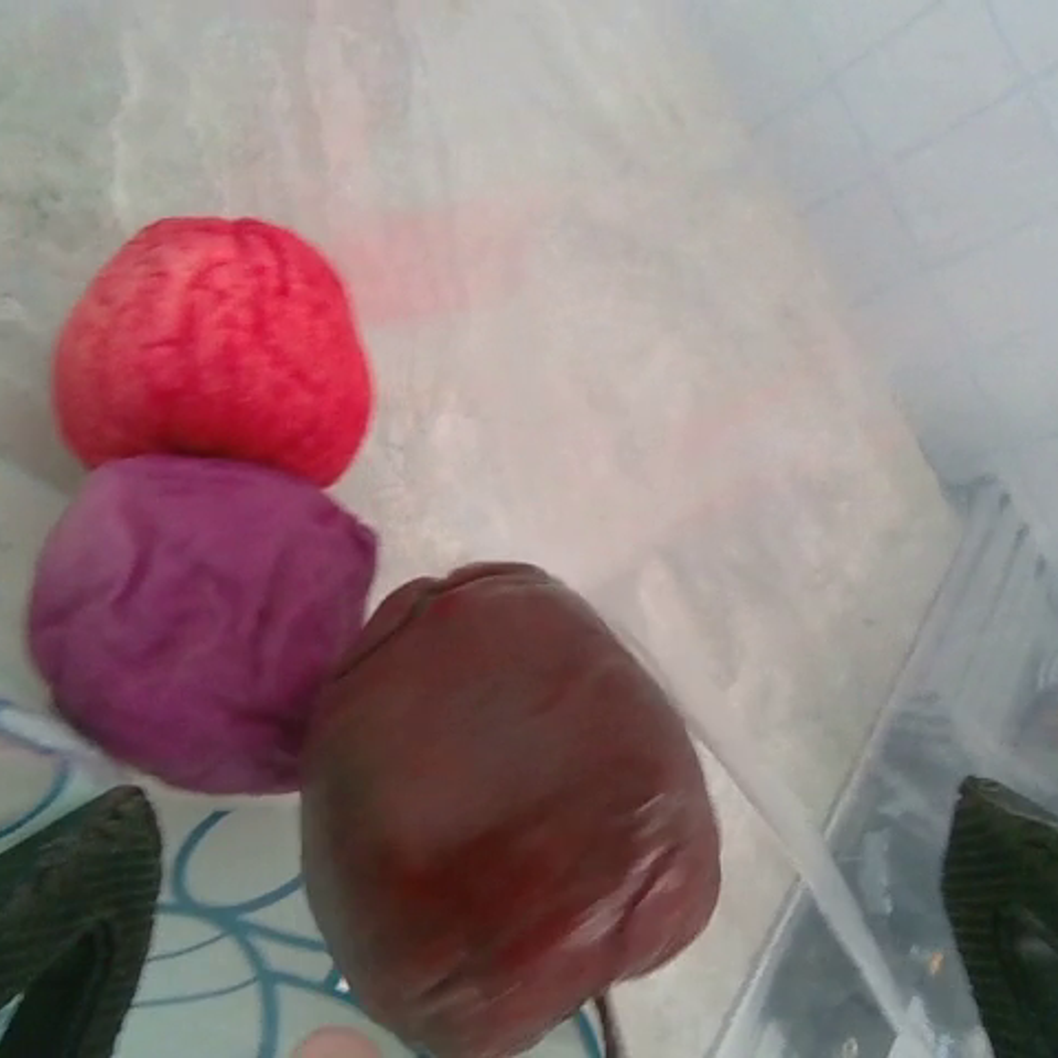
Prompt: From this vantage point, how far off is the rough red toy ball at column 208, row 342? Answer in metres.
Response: 0.18 metres.

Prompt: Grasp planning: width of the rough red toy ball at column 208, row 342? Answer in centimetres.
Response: 7 centimetres.

